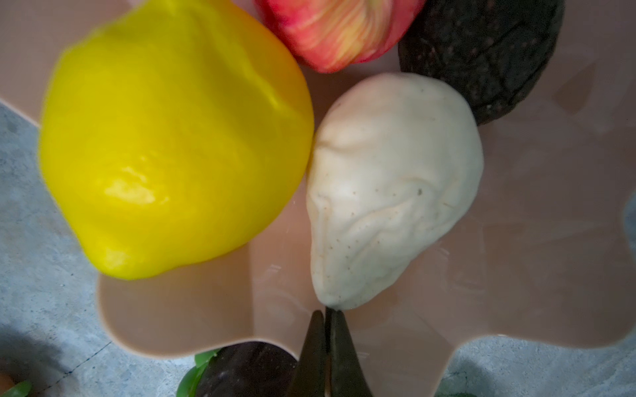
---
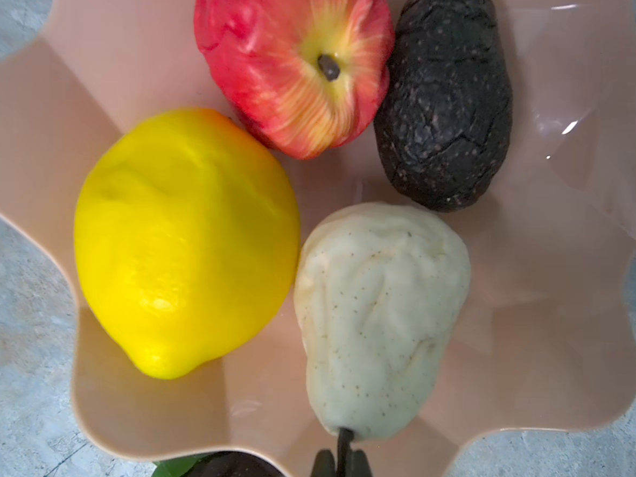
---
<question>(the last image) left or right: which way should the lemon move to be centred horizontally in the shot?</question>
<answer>right</answer>
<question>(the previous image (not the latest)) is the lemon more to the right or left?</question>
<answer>left</answer>
